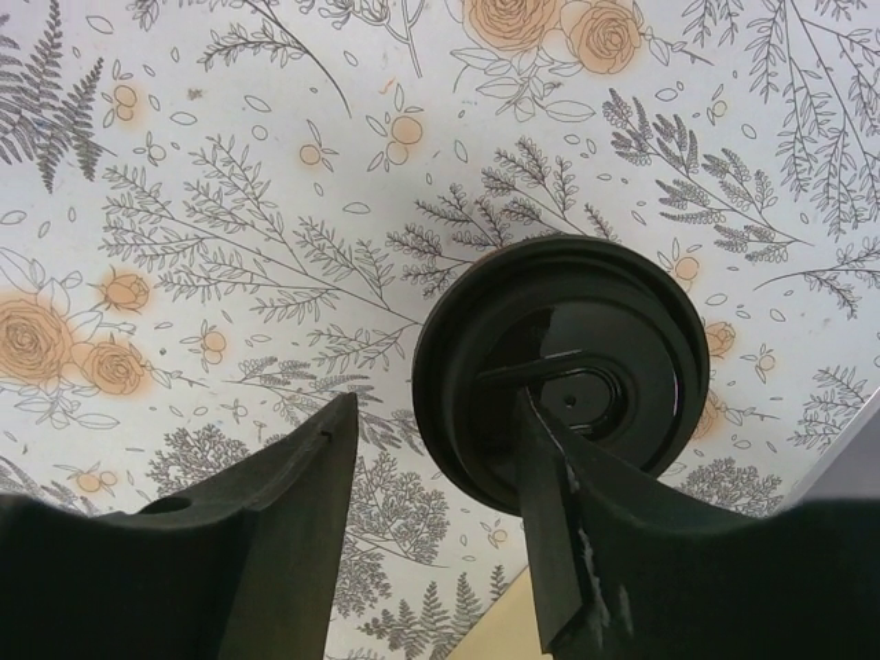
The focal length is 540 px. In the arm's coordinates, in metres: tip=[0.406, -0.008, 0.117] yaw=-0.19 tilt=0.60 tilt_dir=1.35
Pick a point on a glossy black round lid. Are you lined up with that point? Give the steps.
Glossy black round lid: at (572, 319)
Going straight down, the gripper lands at: (435, 399)
Error right in the picture: about 0.036 m
Error up in the picture: about 0.024 m
Picture right, in the arm's axes = (cos(yaw), sin(yaw)) = (cos(-0.19), sin(-0.19)) = (0.982, -0.189)
Picture up, in the arm's axes = (-sin(yaw), cos(yaw)) = (0.189, 0.982)
Move = error right * picture right + error up * picture up = 0.036 * (0.982, -0.189) + 0.024 * (0.189, 0.982) = (0.040, 0.017) m
Target = tip + move = (0.406, -0.008) + (0.040, 0.017) = (0.446, 0.009) m
Length of the move = sqrt(0.040^2 + 0.017^2) = 0.043 m
Lined up (within 0.02 m)? 0.043 >= 0.02, so no
